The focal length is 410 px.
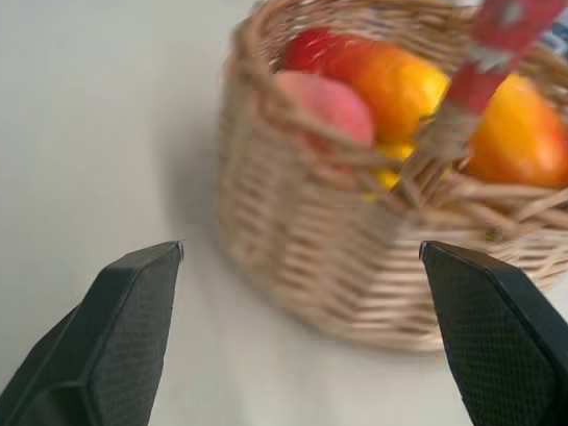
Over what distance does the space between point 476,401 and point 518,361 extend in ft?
0.053

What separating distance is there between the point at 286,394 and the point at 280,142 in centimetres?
10.7

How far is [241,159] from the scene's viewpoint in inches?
6.84

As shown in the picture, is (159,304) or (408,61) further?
(408,61)

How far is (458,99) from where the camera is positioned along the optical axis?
10.6cm

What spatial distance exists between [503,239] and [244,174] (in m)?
0.102

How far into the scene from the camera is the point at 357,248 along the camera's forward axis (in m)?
0.156

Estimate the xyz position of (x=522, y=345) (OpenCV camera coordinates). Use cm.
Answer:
(3.7, 2.0, 6.3)

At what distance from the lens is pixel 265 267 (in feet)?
0.635

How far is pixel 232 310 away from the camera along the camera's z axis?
0.646ft

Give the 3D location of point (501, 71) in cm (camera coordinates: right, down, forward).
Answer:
(5.1, -3.3, 9.6)

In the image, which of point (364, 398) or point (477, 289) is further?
point (364, 398)

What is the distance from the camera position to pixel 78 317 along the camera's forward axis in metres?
0.064

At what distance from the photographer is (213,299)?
0.199m

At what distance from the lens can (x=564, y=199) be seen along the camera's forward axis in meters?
0.147

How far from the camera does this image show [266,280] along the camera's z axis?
0.198 metres

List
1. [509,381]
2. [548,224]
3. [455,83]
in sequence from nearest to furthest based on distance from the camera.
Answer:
1. [509,381]
2. [455,83]
3. [548,224]

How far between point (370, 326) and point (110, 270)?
0.452 ft

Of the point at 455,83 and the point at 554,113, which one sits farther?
the point at 554,113

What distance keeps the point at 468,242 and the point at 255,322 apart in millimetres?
103

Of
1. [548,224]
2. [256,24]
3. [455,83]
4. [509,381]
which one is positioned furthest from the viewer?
[256,24]

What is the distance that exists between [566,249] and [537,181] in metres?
0.039

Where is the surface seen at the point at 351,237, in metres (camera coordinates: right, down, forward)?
(0.025, 0.009, 0.155)
